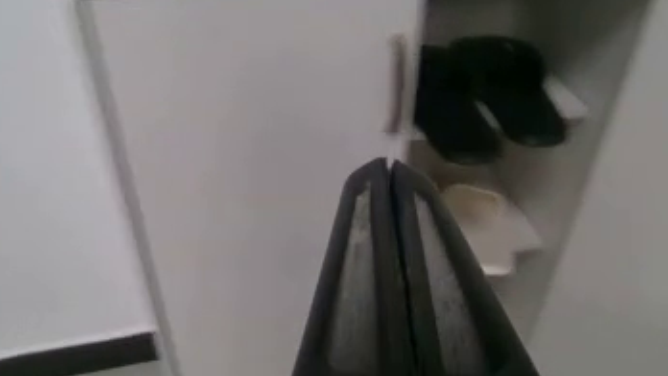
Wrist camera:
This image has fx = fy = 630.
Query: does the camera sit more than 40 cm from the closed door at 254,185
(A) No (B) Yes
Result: B
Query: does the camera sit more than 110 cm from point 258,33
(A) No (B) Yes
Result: A
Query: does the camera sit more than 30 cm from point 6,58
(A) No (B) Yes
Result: B
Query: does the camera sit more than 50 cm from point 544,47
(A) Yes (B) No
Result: A
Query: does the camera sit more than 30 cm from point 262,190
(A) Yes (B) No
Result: A
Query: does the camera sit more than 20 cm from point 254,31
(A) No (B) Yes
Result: B
